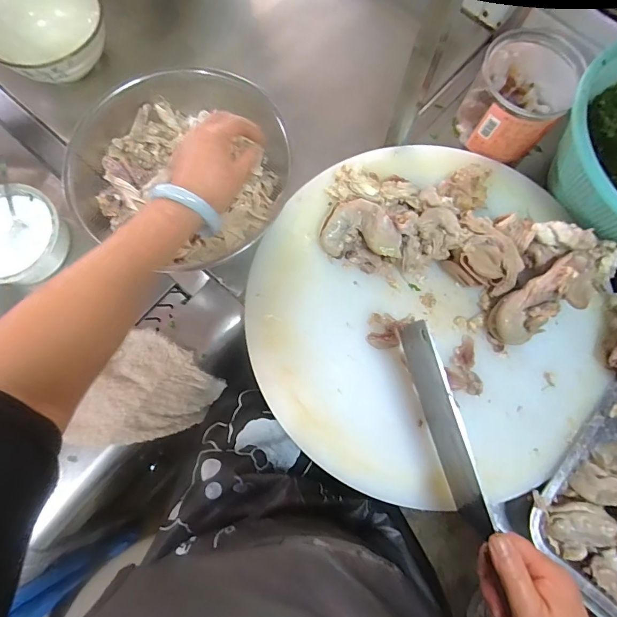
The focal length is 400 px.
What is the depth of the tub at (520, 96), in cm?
52.1
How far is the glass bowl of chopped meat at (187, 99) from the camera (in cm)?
52.5
